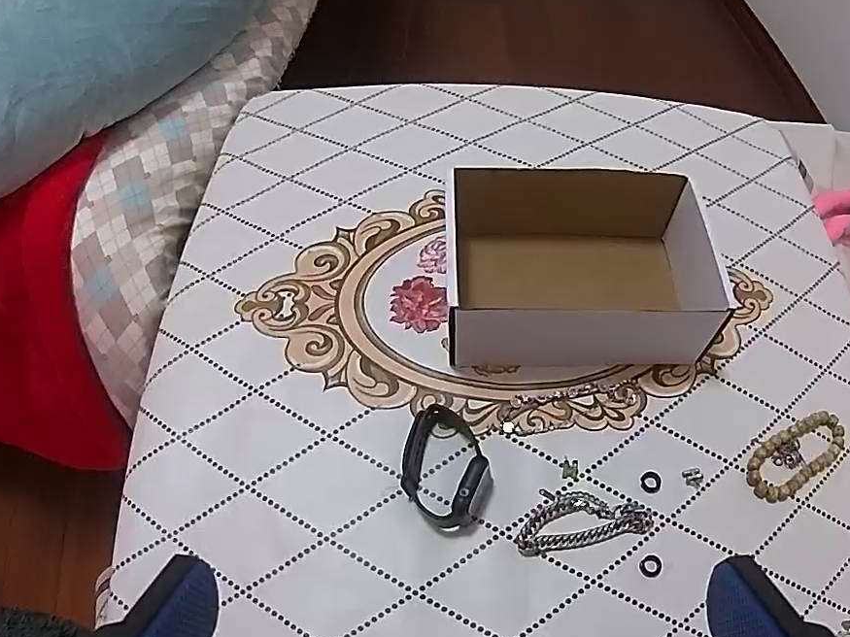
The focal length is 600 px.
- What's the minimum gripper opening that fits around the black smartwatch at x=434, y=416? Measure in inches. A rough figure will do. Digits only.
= 2
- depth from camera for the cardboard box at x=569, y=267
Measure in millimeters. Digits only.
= 438
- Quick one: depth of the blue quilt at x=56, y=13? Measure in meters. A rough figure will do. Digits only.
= 0.37
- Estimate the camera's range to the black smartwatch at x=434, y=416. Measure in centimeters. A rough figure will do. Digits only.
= 38
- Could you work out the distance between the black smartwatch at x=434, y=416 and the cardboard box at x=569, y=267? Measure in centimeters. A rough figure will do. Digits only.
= 16
